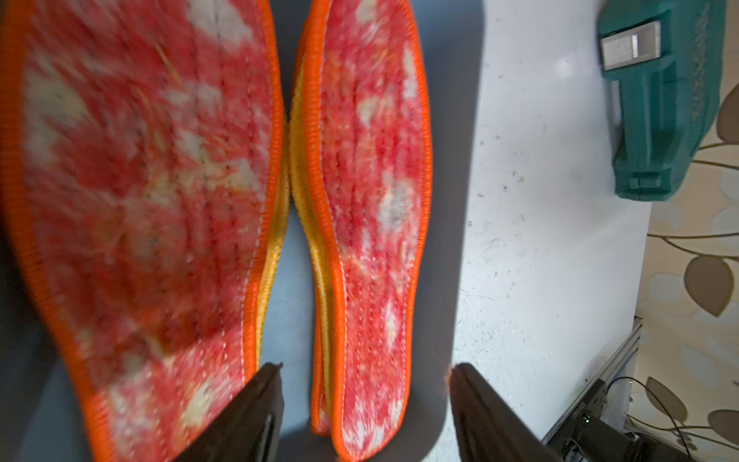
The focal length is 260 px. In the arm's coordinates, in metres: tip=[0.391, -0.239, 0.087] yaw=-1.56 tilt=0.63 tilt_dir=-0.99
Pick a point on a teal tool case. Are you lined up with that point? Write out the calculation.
Teal tool case: pixel (660, 39)
Spot straight below the gripper: (313, 312)
Error right in the picture ≈ 0.326 m
Error up in the picture ≈ 0.193 m
Picture right, in the arm's axes = (cos(yaw), sin(yaw)) = (cos(-1.56), sin(-1.56)) = (0.011, -1.000)
Picture up, in the arm's axes = (-sin(yaw), cos(yaw)) = (1.000, 0.011)
Move = error right · picture right + error up · picture up = 0.326 · (0.011, -1.000) + 0.193 · (1.000, 0.011) = (0.197, -0.324) m
Goal = tip + move = (0.391, -0.239) + (0.197, -0.324) = (0.588, -0.563) m
Length of the move = √(0.197² + (-0.324)²) = 0.379 m
Lined up (within 0.02 m)? 0.379 ≥ 0.02, so no
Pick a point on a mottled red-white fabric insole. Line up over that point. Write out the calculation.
Mottled red-white fabric insole: pixel (373, 148)
Spot straight below the gripper: (313, 312)
Error right in the picture ≈ 0.023 m
Error up in the picture ≈ 0.082 m
Picture right, in the arm's axes = (cos(yaw), sin(yaw)) = (cos(-1.56), sin(-1.56)) = (0.011, -1.000)
Picture up, in the arm's axes = (-sin(yaw), cos(yaw)) = (1.000, 0.011)
Move = error right · picture right + error up · picture up = 0.023 · (0.011, -1.000) + 0.082 · (1.000, 0.011) = (0.082, -0.022) m
Goal = tip + move = (0.391, -0.239) + (0.082, -0.022) = (0.473, -0.261) m
Length of the move = √(0.082² + (-0.022)²) = 0.085 m
Lined up before moving (within 0.02 m)? 0.085 ≥ 0.02, so no
